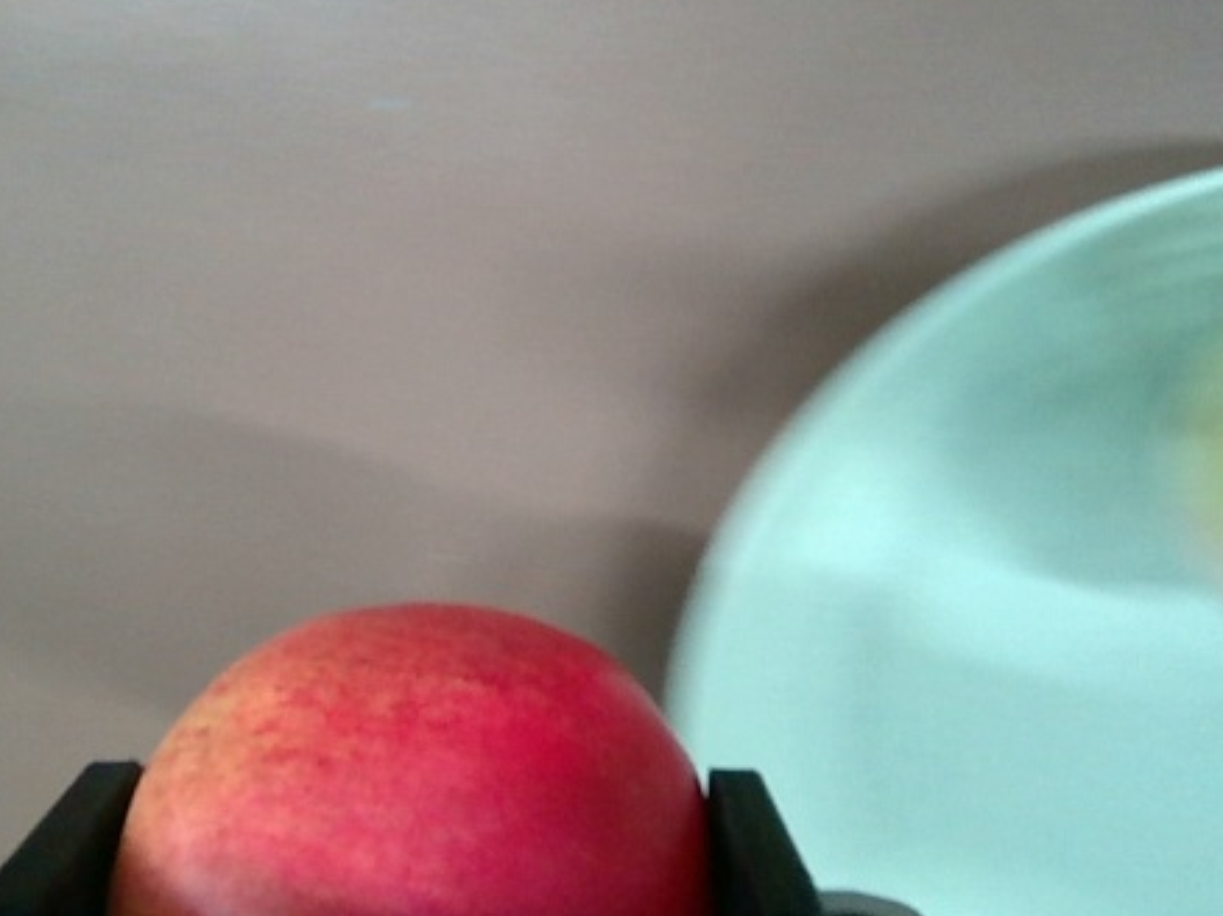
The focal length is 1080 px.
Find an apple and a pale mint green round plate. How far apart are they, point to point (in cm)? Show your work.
Apple: pixel (414, 853), depth ≈ 11.4 cm
Pale mint green round plate: pixel (1040, 615), depth ≈ 21.8 cm
Gap in the image plane ≈ 11.8 cm
Depth gap = 21.8 - 11.4 = 10.4 cm
Straight-line distance = √(gap in the image plane² + depth gap²) = √(11.8² + 10.4²) = 15.7 cm
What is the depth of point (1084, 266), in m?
0.19
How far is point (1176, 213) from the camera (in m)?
0.18
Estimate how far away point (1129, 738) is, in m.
0.22
